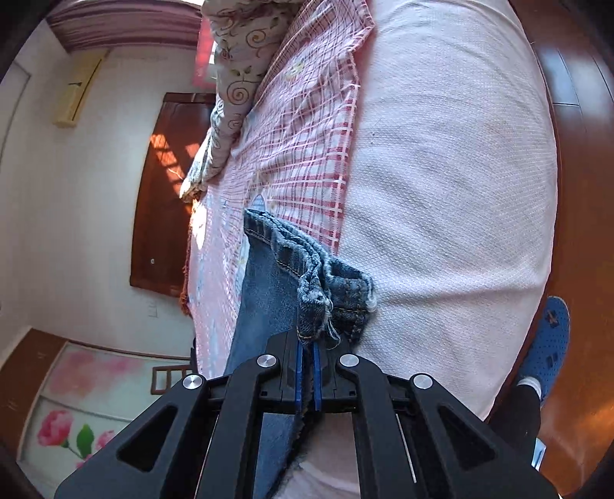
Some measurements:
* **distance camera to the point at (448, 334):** 3 inches
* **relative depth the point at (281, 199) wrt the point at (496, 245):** 5 inches
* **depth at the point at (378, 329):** 4 inches
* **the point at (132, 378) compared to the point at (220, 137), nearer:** the point at (220, 137)
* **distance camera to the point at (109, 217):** 60 inches
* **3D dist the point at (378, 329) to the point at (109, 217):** 90 inches
